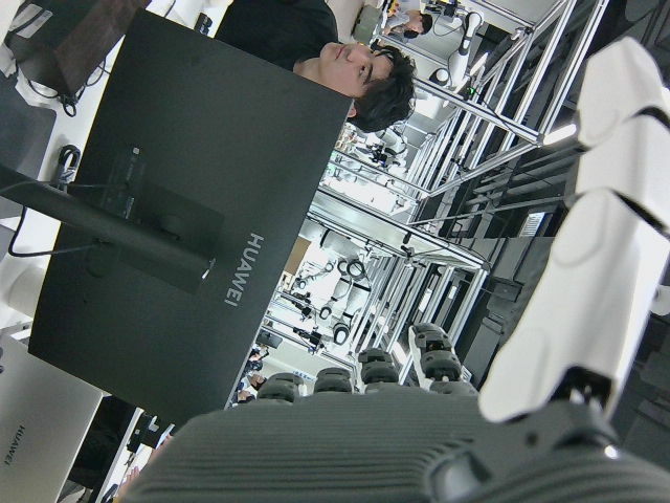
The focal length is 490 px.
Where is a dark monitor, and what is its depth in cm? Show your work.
Pixel: (213, 140)
Edges: (107, 390), (245, 54)
Apparent size = sqrt((245 - 107)^2 + (390 - 54)^2) = 363 px
Physical size ≈ 52.2 cm
Depth = focal length * physical size / apparent size = 490 * 52.2 / 363 = 70.5 cm
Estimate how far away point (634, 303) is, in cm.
8.8
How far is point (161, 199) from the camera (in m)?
0.663
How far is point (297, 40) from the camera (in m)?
1.322
